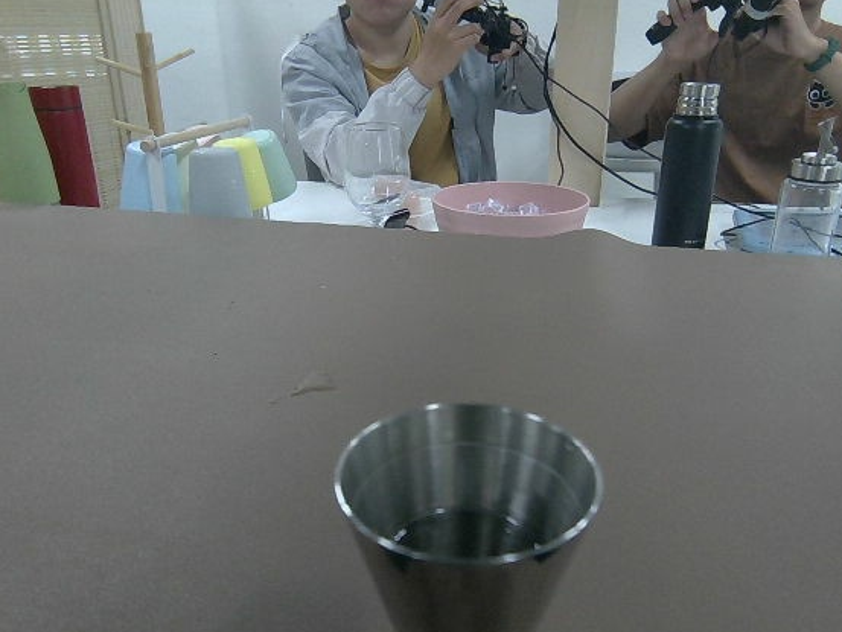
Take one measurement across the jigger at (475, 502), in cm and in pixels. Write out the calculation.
Real span ≈ 4.7 cm
Edges: (433, 405), (532, 630)
Span in the image = √((532 − 433)² + (630 − 405)²) = 246 px
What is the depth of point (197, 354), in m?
0.448
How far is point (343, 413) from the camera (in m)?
0.378
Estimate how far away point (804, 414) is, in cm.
37.4
